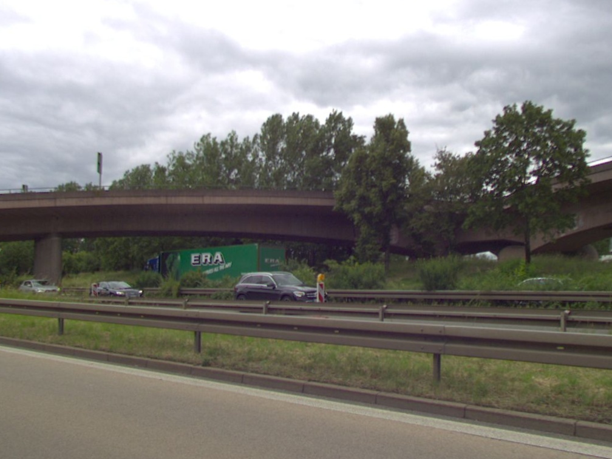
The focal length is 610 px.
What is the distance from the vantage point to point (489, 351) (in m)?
6.17

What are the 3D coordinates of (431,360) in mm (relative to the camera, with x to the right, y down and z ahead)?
(1699, 1727, 8183)

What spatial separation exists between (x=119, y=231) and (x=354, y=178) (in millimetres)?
21275

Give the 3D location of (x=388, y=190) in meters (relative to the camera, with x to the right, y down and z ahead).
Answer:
(6.55, -2.98, 48.44)

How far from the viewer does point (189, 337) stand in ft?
36.1

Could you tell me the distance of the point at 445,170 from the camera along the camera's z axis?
46.9m

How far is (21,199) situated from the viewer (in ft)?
162

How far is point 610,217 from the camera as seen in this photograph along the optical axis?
4545cm

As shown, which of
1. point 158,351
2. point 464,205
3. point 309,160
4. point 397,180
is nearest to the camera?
point 158,351

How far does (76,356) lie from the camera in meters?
10.0

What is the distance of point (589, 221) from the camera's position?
48.3 metres

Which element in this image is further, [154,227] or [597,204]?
[154,227]

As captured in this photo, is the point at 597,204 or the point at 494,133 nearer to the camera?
the point at 494,133

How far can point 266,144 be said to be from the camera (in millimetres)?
78627

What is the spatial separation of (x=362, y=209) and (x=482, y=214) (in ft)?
36.2

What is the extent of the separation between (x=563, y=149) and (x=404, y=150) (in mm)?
13795

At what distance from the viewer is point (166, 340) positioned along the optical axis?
33.6ft

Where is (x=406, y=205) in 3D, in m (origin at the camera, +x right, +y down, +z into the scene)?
(8.75, -2.00, 53.36)

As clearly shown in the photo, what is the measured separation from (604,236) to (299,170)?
34.9 meters

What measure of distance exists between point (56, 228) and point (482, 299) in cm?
4255

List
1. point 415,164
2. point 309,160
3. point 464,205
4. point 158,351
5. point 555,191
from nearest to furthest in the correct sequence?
point 158,351 < point 555,191 < point 464,205 < point 415,164 < point 309,160

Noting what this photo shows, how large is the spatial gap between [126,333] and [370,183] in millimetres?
39432

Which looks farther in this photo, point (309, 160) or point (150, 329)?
point (309, 160)
